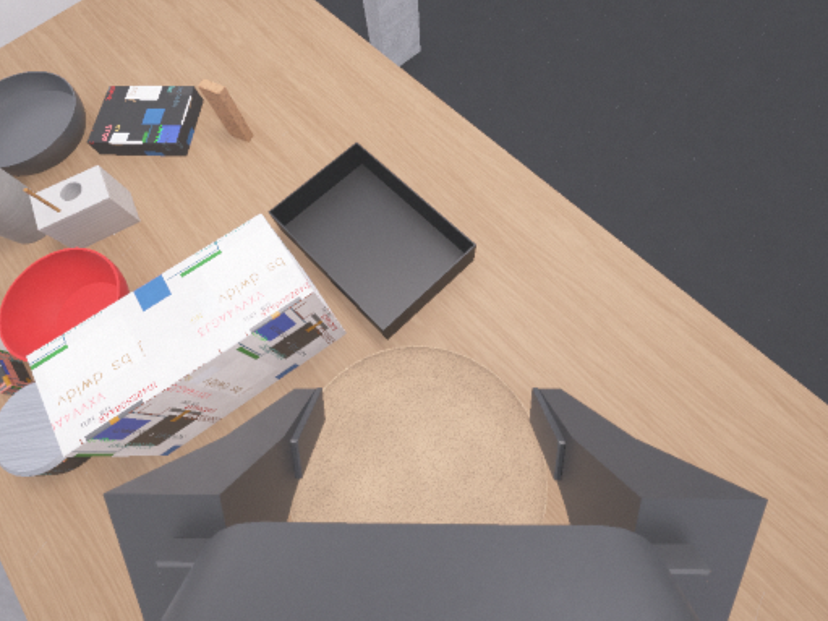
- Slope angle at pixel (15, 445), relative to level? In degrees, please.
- 0°
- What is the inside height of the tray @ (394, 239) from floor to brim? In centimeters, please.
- 3 cm
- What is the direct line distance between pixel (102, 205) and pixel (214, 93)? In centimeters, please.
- 16 cm
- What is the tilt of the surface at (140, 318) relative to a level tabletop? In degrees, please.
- 0°
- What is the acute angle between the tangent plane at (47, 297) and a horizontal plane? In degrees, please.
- 55°
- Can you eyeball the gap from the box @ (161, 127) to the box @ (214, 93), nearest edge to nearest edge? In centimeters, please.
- 5 cm
